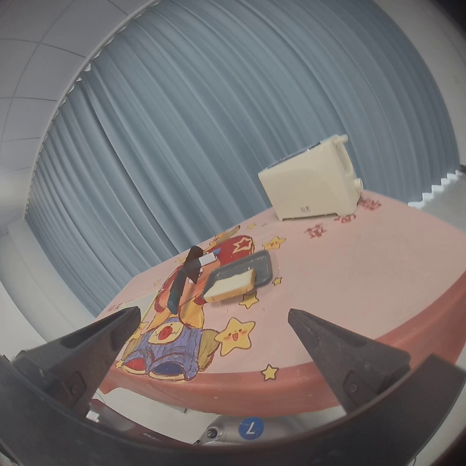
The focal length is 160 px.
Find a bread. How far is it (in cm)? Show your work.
Location: (231, 284)
Edges: (203, 297), (255, 278)
Span in the image = sqrt((255 - 203)^2 + (297 - 278)^2) = 55 px
Real span ≈ 9.8 cm
Depth = focal length * real span / span in the image = 160 * 9.8 / 55 = 28.5 cm
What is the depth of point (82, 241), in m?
1.683
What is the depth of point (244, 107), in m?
0.856
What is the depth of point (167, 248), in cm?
139.4
